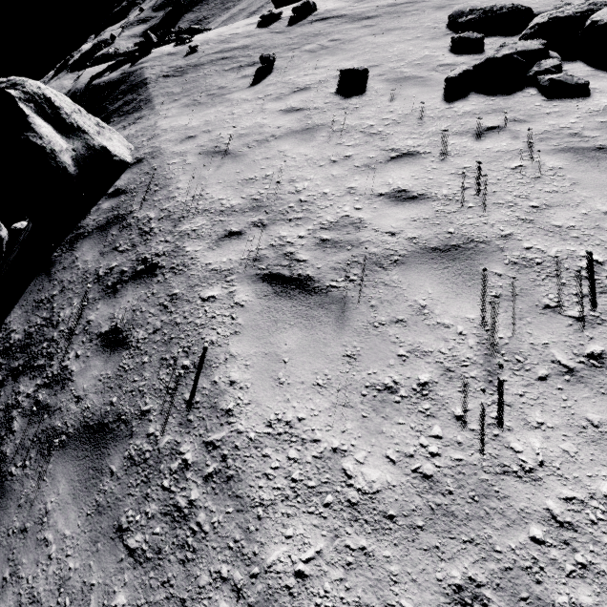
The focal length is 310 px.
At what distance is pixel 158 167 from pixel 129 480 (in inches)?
229

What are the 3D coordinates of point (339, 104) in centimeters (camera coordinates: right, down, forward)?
(74, -411, 632)

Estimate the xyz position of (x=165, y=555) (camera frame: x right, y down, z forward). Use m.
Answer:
(-1.05, 1.92, 2.31)

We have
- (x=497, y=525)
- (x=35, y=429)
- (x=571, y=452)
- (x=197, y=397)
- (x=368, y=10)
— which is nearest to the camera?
(x=497, y=525)

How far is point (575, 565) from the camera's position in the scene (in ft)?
5.87

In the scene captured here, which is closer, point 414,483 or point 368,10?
point 414,483

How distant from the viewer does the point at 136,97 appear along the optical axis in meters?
11.4

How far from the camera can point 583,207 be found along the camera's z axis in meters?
3.36

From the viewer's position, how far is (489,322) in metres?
2.77

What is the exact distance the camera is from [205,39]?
1403 centimetres

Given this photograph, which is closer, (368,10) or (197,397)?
(197,397)

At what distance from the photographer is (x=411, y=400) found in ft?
8.15

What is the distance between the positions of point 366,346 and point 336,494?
1.21 m

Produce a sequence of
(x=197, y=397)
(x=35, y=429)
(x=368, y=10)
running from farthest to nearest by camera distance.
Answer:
(x=368, y=10), (x=35, y=429), (x=197, y=397)

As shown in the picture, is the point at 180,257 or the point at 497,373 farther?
the point at 180,257

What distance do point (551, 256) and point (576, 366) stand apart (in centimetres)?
119

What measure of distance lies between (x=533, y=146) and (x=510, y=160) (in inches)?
18.3

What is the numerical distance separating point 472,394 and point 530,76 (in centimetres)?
601

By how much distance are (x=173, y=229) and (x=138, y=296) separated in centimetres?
122

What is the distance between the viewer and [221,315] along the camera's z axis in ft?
11.0

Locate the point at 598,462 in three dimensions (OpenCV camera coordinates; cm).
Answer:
(198, 107, 205)

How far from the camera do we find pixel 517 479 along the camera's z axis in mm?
2069

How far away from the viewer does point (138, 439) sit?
9.58 feet
